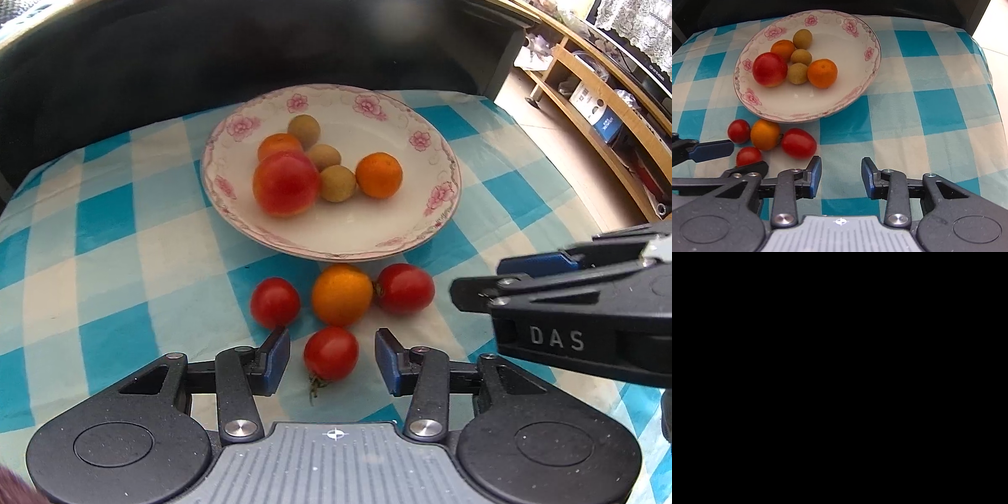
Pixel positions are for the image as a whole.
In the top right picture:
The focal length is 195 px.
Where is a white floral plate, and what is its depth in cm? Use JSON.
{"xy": [865, 71], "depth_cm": 21.4}
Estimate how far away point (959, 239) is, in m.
0.04
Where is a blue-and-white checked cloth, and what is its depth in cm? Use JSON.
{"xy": [930, 101], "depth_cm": 21.1}
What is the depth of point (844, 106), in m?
0.18
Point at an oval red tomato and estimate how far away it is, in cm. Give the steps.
Pixel: (798, 142)
Endpoints: (783, 136), (814, 151)
Size in pixels = √((814 - 783)² + (151 - 136)²) = 34 px
Actual size ≈ 3.4 cm
Depth = focal length × actual size / size in pixels = 195 × 3.4 / 34 = 19.5 cm
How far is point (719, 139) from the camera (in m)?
0.21
